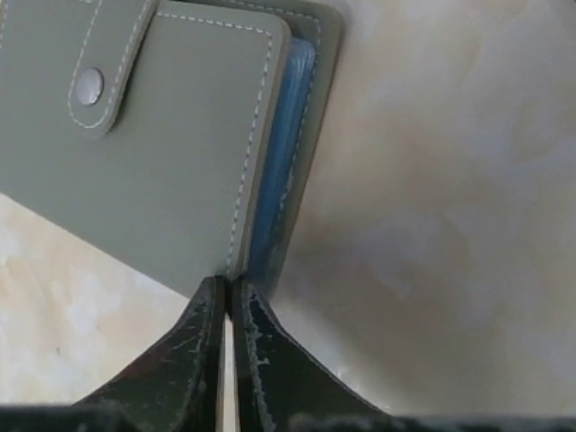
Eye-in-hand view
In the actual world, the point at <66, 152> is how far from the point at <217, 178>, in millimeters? 55 mm
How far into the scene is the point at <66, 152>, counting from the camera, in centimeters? 16.8 cm
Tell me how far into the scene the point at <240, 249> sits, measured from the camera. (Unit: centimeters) 14.2 cm
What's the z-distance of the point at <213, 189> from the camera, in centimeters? 14.1 cm
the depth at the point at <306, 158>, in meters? 0.147 m
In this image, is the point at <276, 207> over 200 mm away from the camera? no
